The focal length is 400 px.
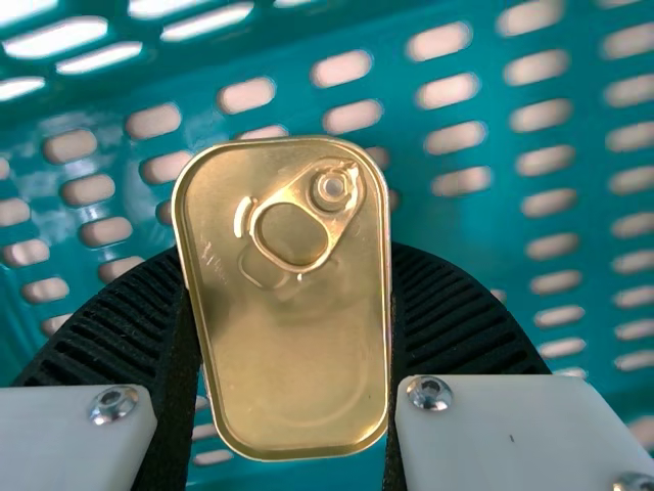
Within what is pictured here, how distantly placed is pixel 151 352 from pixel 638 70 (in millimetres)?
195

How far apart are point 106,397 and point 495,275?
158 millimetres

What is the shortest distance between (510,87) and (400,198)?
6.0cm

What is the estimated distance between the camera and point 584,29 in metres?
0.149

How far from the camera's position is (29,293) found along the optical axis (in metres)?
0.178

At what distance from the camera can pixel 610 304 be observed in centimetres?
18.4

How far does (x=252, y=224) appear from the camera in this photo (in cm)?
10.2

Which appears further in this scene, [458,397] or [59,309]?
[59,309]

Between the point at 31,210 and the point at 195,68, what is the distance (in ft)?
0.305

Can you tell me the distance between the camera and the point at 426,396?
0.068 metres

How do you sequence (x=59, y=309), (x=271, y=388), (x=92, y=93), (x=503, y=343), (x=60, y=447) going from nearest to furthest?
1. (x=60, y=447)
2. (x=503, y=343)
3. (x=271, y=388)
4. (x=92, y=93)
5. (x=59, y=309)

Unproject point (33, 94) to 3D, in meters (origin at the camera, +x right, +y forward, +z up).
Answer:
(-0.113, 0.152, 0.056)

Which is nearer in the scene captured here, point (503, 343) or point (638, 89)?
point (503, 343)

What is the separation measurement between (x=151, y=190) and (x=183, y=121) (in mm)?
32

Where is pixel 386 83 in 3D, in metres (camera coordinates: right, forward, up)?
(0.023, 0.153, 0.060)

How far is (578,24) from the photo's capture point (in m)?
0.148

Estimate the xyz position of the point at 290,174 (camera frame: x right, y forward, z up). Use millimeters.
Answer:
(-9, 99, 16)

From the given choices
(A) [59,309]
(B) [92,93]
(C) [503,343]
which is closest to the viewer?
(C) [503,343]

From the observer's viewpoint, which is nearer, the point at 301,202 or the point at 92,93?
the point at 301,202

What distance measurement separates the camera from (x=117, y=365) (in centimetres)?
8.1

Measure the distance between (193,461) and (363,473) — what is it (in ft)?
0.290

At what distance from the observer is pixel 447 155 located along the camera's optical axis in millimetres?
162

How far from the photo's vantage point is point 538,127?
0.160 m
